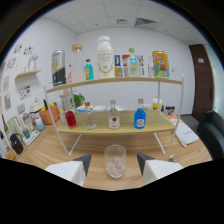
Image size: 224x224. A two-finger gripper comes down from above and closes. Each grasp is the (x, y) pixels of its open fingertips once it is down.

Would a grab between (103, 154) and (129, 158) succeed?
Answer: Yes

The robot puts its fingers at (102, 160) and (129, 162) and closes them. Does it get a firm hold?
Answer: Yes

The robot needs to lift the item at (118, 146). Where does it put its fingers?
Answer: [[102, 158], [128, 156]]

